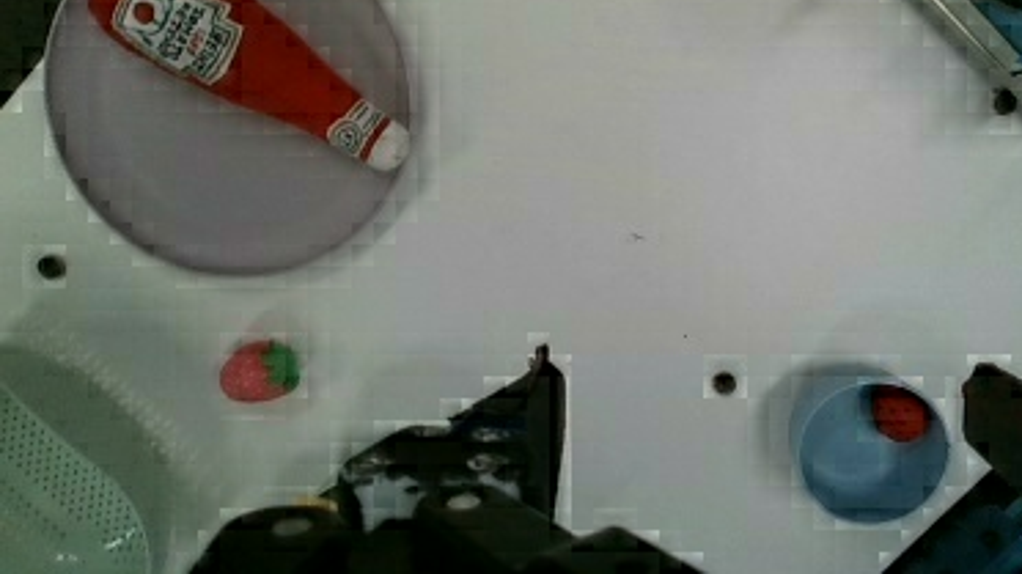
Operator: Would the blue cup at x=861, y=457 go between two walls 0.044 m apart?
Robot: Nope.
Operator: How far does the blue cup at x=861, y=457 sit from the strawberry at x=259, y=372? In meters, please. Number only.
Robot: 0.407
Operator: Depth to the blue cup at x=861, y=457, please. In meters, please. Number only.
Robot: 0.585
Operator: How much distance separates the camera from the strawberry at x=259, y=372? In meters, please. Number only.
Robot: 0.550
